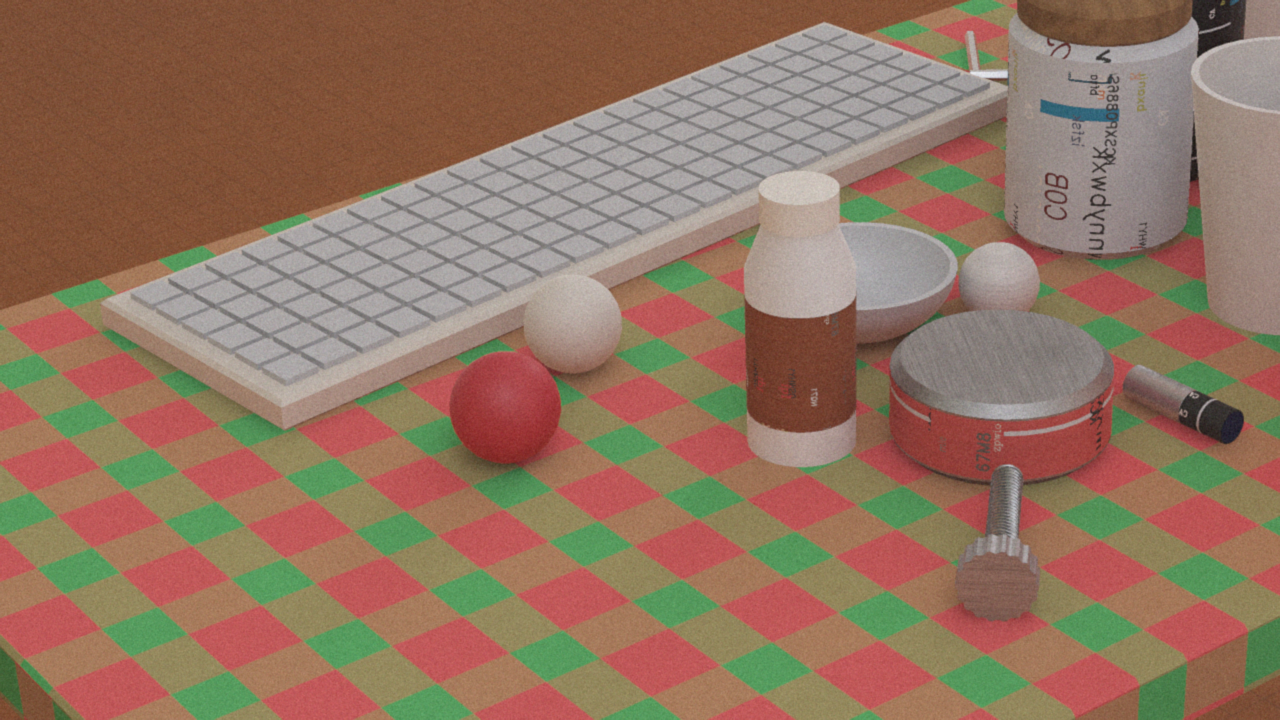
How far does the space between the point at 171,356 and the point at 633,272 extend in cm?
20.1

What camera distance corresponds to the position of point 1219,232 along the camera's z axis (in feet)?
3.854

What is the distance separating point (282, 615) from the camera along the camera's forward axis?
3.359 ft

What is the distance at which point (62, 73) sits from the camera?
3.144 m

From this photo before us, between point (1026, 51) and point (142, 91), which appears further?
point (142, 91)

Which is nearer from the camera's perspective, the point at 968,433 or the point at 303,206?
the point at 968,433

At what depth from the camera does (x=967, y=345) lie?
111.0 centimetres

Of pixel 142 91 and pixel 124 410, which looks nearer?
pixel 124 410

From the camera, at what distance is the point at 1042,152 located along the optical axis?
1232 mm

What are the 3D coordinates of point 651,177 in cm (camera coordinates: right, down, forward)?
(0.5, -8.2, 130.3)

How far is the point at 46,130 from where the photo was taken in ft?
9.862

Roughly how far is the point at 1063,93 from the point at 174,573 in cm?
42.7

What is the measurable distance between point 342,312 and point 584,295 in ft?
0.354

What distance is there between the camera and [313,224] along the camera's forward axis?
1.273 meters

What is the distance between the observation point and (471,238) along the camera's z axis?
4.108 feet

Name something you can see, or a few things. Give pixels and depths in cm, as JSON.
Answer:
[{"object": "bottle", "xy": [800, 325], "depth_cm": 107.4}, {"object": "battery", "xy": [1183, 404], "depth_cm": 111.2}]

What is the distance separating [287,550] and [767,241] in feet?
0.690

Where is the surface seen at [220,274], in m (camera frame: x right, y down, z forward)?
(-0.179, -0.036, 1.233)
